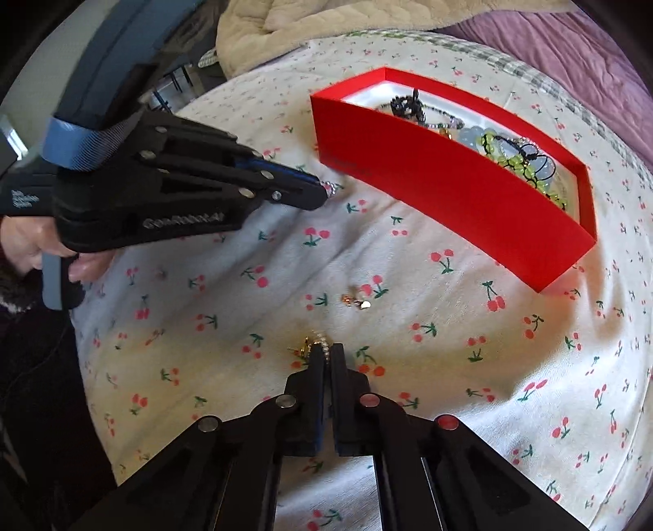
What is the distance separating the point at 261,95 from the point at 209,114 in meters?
0.084

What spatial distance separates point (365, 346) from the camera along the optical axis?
11.7cm

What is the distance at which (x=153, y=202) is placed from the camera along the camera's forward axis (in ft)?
0.206

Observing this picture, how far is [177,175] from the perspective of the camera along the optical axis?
78mm

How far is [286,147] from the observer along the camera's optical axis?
7.06 inches

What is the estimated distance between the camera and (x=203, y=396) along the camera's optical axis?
10.9cm

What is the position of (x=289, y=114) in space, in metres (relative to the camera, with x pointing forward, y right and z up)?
(0.199, -0.036, 0.166)

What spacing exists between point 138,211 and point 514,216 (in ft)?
0.509

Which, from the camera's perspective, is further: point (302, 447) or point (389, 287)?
point (389, 287)

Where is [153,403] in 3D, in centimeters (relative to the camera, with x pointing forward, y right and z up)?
(10.9, -10.1, -6.7)

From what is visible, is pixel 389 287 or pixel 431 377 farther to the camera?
pixel 389 287

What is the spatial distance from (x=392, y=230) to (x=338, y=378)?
0.290 ft

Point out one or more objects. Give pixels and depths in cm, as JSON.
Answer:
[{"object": "pearl-and-gold earring", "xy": [320, 343], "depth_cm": 11.8}]

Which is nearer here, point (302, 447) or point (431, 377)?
point (302, 447)

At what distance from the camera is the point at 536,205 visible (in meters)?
0.081

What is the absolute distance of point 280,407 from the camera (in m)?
0.075

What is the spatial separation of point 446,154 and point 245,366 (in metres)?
0.143

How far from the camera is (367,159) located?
0.138 metres
